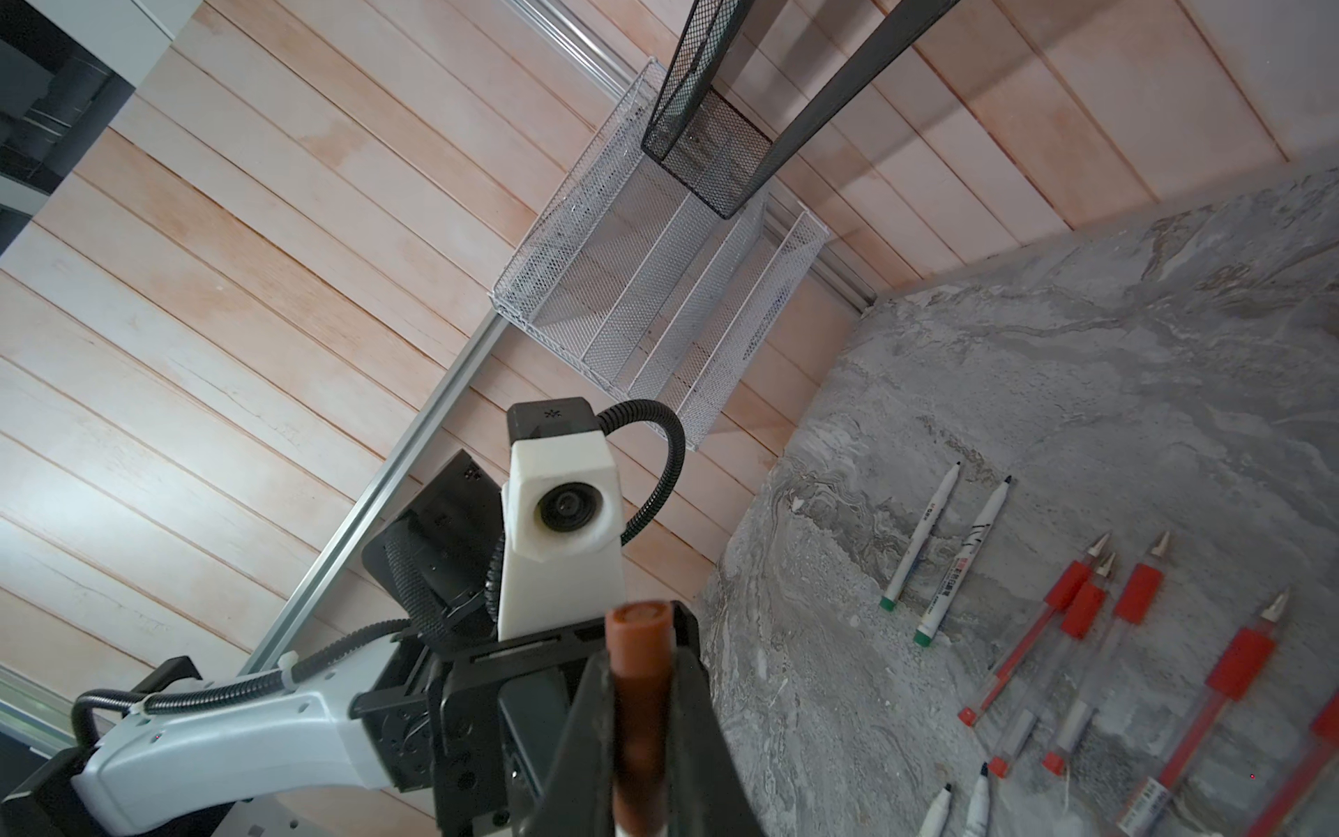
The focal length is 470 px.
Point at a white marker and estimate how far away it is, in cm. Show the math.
Position in the image: (950, 478)
Opposite edges: (884, 608), (956, 463)
Apparent size = √((956 − 884)² + (608 − 463)²) = 162 px
Physical size ≈ 12.9 cm
Distance = focal length × physical size / apparent size = 470 × 12.9 / 162 = 37.4 cm
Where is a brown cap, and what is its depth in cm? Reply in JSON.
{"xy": [639, 626], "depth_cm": 7.9}
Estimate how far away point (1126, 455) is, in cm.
29.4
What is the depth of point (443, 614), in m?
0.22
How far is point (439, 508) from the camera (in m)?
0.22
